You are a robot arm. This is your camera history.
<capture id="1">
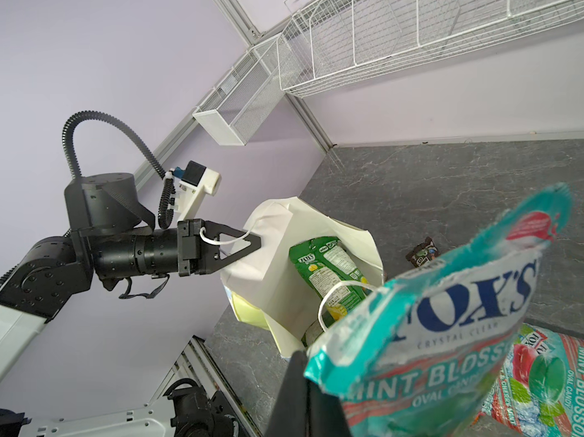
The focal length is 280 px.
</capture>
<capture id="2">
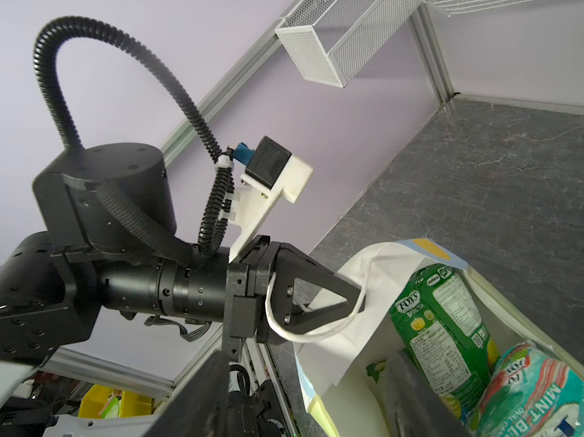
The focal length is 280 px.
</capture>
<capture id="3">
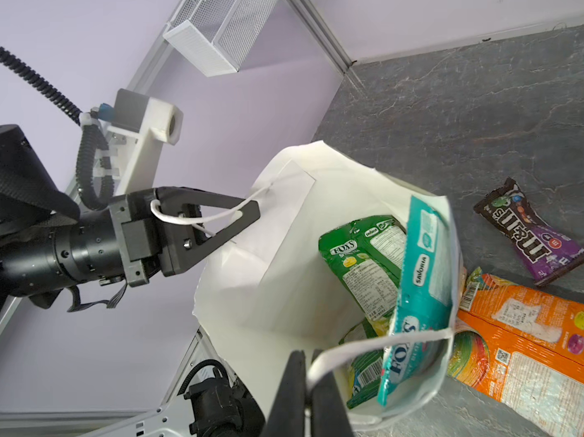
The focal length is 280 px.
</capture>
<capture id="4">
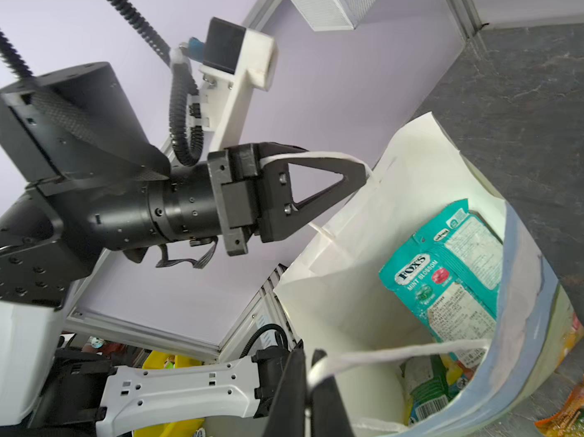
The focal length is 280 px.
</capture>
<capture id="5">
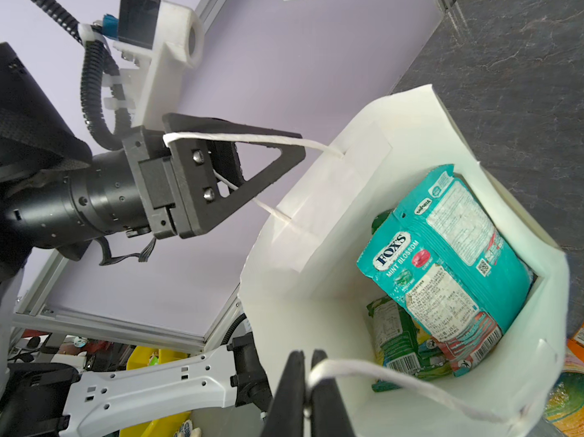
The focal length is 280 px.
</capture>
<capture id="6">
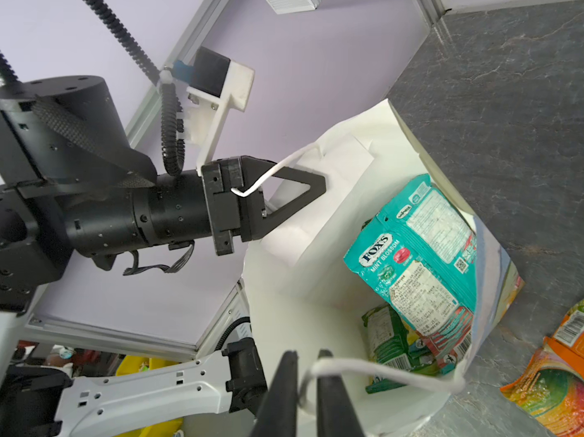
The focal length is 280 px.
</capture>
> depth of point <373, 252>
Roughly 9.9 in
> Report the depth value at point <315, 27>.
Roughly 21.9 in
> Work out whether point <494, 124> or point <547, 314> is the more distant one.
Point <494, 124>
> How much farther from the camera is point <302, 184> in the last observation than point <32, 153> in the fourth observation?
3.4 in
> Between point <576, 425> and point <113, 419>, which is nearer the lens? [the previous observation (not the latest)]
Point <576, 425>
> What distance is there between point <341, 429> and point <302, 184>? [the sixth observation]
Roughly 7.7 in
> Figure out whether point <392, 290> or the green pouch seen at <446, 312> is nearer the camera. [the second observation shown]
Point <392, 290>
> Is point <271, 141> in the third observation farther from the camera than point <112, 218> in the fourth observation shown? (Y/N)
Y
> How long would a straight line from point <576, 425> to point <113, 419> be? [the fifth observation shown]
Roughly 18.5 in
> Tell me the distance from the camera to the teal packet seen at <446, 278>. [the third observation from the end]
Roughly 9.4 in
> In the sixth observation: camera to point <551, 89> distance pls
Roughly 15.2 in
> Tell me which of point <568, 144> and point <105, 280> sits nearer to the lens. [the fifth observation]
Point <568, 144>
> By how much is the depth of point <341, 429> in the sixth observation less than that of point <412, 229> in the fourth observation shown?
7.3 in
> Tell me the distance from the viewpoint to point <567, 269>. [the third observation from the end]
Roughly 12.8 in
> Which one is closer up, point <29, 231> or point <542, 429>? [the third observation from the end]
Point <29, 231>
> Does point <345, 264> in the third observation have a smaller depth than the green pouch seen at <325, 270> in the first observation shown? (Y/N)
Y
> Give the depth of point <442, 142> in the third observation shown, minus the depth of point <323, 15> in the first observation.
-5.4 in
